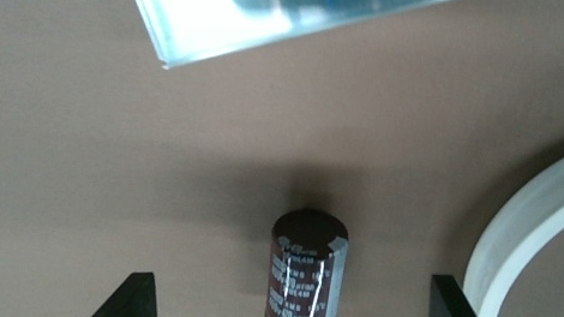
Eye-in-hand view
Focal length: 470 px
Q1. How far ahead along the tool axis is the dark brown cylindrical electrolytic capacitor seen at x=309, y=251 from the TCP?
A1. Approximately 0.7 cm.

